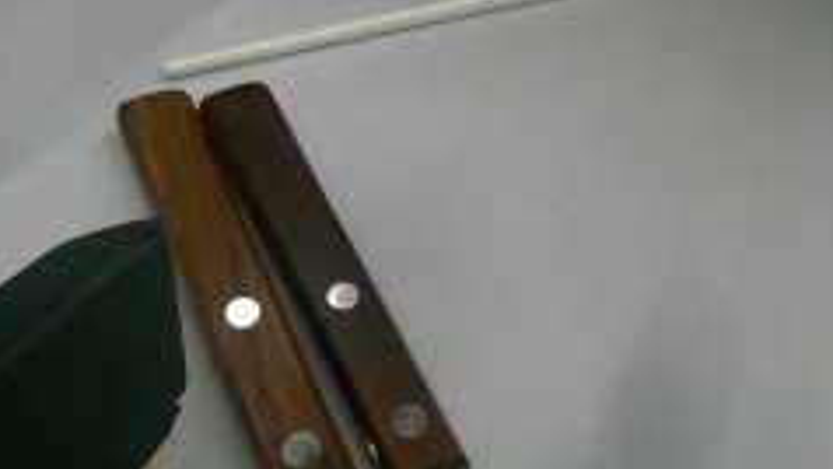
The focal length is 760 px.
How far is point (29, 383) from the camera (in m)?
0.062
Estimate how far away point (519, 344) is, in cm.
15.0
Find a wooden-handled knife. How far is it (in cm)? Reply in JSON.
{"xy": [390, 393], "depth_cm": 12.9}
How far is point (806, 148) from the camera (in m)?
0.199
